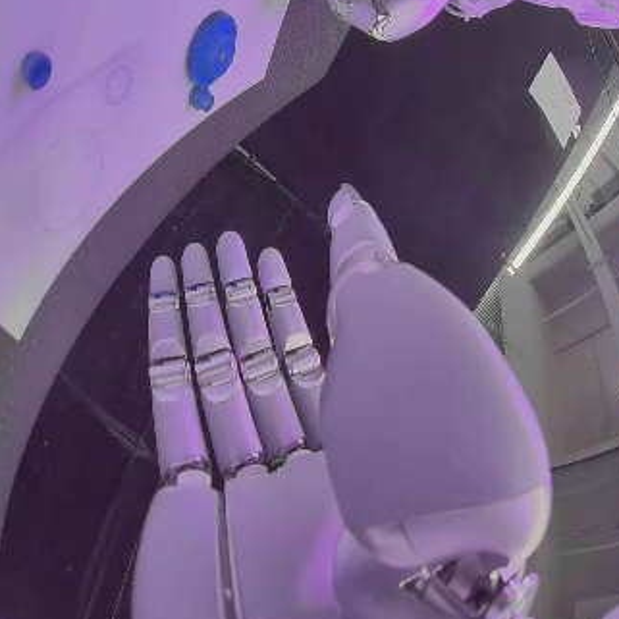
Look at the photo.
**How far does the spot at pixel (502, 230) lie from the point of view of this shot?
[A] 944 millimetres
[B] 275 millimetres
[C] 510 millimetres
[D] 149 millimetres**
A

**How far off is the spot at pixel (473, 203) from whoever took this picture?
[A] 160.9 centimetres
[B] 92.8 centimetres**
B

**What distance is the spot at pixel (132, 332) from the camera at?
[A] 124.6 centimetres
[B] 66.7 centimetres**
B

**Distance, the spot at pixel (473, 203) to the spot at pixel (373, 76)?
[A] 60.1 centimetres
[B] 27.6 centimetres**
A

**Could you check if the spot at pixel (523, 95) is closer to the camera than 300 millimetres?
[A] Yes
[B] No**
B

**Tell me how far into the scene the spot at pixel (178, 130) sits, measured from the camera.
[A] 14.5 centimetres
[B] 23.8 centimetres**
B

